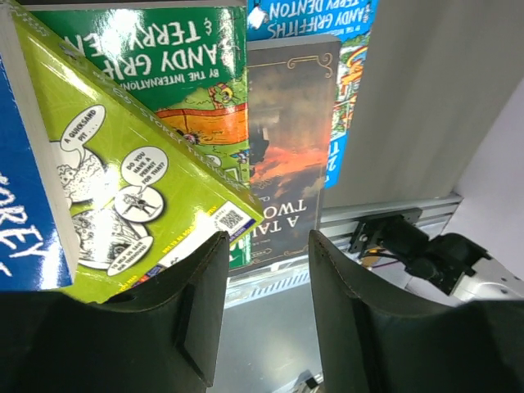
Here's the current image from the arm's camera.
Q: To get the lime-green cover at [148, 196] over to the blue book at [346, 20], would it have to go right or left in the image?
A: right
Q: Is the straight-line distance from the robot's fingertips to the dark cover at [291, 70] more than 6 cm?
A: yes
Q: After a forward step of 6 cm, would the gripper's fingertips sit short of the lime-green cover at [148, 196]?
A: no
Q: Does the lime-green cover at [148, 196] need to move down or up in the image so that it reaches the blue book?
A: up
